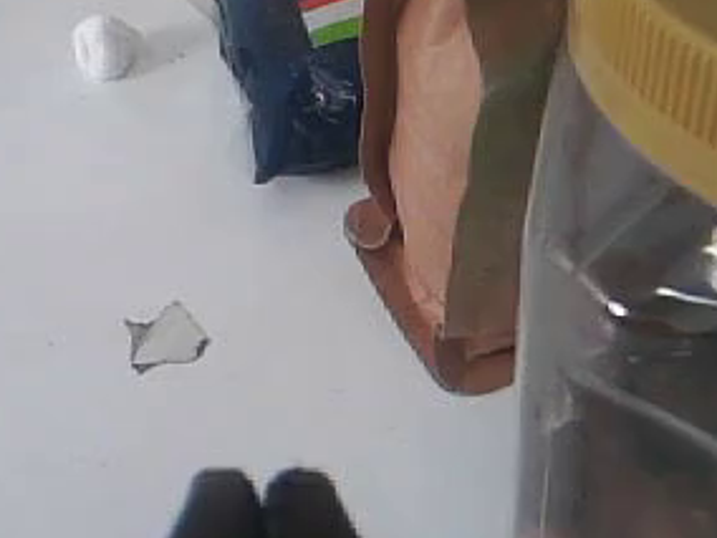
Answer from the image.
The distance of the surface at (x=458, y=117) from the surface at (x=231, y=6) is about 17.2 cm.
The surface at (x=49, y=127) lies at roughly 37.7 cm from the camera.
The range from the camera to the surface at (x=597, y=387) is 16.3 cm.
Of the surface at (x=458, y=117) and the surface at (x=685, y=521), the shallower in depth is the surface at (x=685, y=521).
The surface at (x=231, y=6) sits 38.0 cm from the camera.
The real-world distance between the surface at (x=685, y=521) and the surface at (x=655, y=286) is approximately 4.0 cm.
